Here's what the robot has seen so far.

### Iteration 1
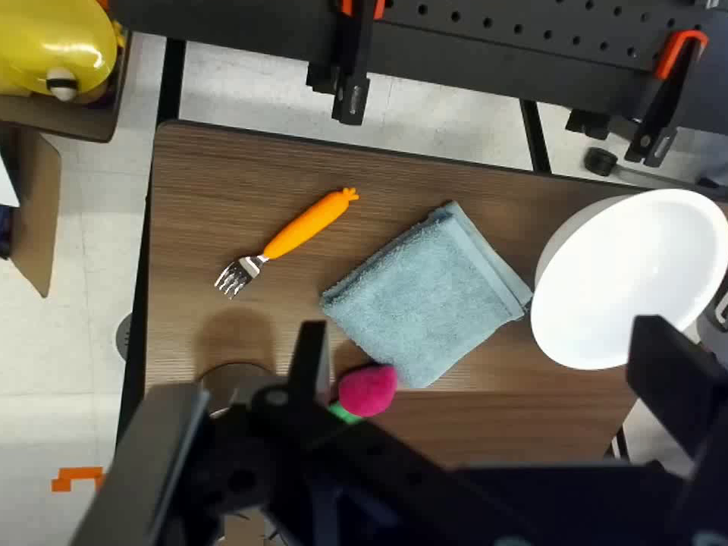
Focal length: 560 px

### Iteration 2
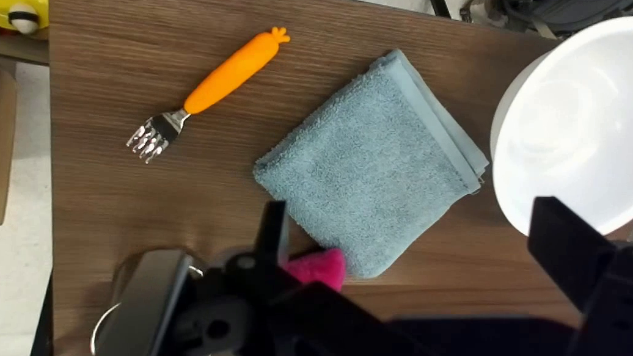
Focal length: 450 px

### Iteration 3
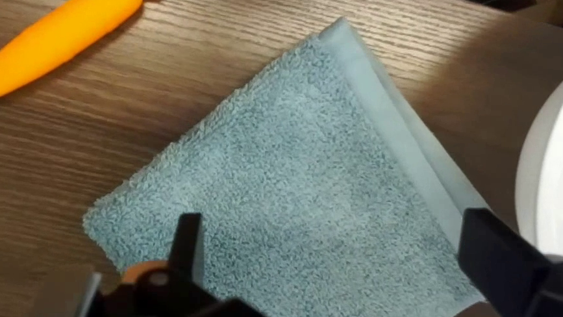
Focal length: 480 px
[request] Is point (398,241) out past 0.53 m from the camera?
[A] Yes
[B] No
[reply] [B] No
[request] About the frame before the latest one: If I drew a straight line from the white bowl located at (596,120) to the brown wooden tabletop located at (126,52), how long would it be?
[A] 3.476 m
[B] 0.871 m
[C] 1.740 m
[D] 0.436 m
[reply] [D] 0.436 m
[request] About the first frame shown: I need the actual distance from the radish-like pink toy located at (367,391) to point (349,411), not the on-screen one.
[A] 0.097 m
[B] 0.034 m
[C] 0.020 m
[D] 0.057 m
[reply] [B] 0.034 m
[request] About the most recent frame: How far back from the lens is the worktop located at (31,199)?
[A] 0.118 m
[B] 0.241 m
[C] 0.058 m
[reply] [B] 0.241 m
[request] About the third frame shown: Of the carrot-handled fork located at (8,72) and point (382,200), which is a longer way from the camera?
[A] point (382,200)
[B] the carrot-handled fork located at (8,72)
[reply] [A] point (382,200)
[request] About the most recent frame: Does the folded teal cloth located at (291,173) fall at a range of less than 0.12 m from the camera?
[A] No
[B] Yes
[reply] [A] No
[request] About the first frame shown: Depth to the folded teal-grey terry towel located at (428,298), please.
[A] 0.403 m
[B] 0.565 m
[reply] [B] 0.565 m
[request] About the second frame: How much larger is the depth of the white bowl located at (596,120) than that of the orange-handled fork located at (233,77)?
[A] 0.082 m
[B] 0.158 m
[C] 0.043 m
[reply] [A] 0.082 m
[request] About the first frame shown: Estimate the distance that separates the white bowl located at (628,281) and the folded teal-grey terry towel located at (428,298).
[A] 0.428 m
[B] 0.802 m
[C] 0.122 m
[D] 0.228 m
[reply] [D] 0.228 m
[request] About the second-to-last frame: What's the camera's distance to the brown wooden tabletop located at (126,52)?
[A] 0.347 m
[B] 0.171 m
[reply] [A] 0.347 m
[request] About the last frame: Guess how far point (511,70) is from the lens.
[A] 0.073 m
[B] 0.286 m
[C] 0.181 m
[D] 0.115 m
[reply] [B] 0.286 m
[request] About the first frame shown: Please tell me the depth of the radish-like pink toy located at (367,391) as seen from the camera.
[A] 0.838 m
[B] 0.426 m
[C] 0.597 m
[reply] [C] 0.597 m
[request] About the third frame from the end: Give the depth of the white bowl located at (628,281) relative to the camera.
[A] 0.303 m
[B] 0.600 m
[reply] [B] 0.600 m
